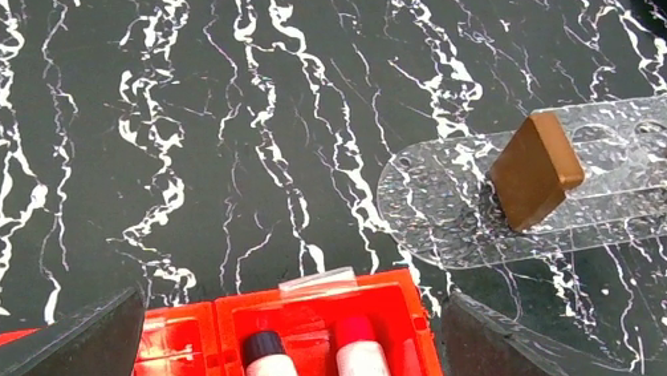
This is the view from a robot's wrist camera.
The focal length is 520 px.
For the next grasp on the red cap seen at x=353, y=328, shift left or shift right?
Right
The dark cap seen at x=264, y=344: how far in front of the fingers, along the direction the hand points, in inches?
~3.3 inches
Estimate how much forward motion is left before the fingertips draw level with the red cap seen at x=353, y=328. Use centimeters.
~9.4 centimeters
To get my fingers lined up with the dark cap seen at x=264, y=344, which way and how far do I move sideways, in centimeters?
Left 1.8 centimeters
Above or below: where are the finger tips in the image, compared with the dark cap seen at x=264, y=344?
Above
